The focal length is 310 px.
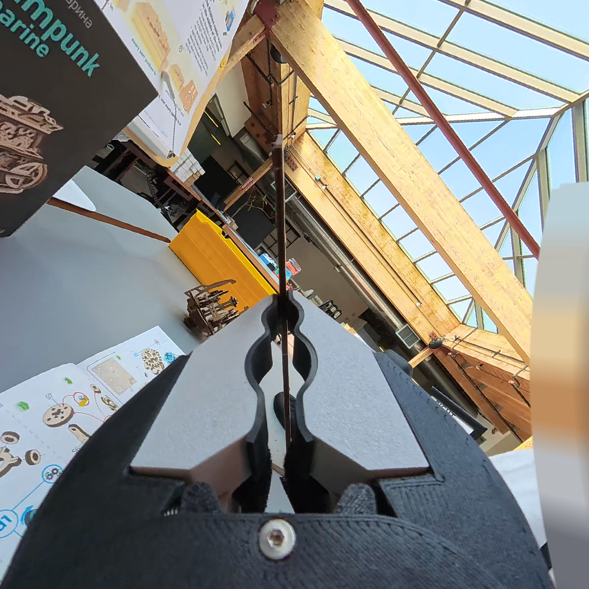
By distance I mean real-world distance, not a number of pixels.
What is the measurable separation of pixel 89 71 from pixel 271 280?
67.89 inches

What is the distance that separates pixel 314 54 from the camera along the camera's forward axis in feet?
14.65

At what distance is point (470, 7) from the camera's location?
4.57 m

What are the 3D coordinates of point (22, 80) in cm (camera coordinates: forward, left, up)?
(17.1, 14.3, 11.1)

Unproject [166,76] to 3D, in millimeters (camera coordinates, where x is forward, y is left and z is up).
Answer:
(403, 157, 262)

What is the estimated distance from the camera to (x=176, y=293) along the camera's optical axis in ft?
1.67

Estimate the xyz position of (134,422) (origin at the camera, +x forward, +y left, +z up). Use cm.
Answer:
(7.1, 3.9, -3.1)

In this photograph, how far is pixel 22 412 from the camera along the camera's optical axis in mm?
142

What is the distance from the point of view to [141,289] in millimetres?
403

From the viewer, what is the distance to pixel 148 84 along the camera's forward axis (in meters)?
0.24

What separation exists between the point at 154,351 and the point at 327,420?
28.7 centimetres

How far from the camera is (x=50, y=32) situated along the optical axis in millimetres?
164

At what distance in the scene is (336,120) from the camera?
4.63 metres

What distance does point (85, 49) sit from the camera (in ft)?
0.60

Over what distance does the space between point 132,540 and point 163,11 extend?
1.560 feet
